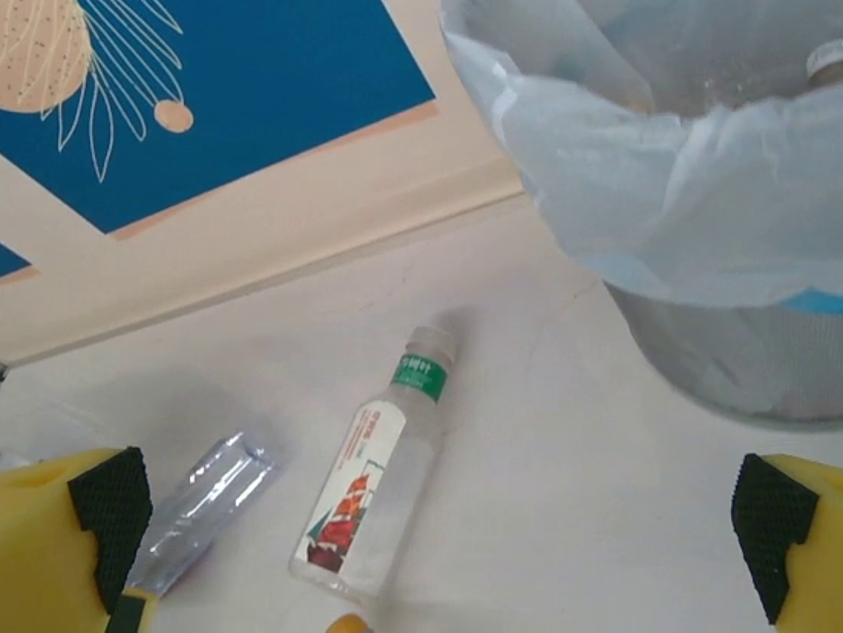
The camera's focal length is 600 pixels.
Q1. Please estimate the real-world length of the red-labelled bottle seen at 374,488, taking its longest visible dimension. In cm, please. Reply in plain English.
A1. Judging from the image, the red-labelled bottle seen at 374,488 is about 20.1 cm long.

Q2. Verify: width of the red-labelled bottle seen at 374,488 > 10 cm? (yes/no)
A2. no

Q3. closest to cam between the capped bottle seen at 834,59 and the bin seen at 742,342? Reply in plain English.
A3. Of the capped bottle seen at 834,59 and the bin seen at 742,342, the lower depth value goes to the bin.

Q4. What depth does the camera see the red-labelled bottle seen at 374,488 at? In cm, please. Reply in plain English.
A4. The depth of the red-labelled bottle seen at 374,488 is 40.4 cm.

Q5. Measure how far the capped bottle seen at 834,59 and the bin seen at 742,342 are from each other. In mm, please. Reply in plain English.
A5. The real-world distance between the capped bottle seen at 834,59 and the bin seen at 742,342 is approximately 202 mm.

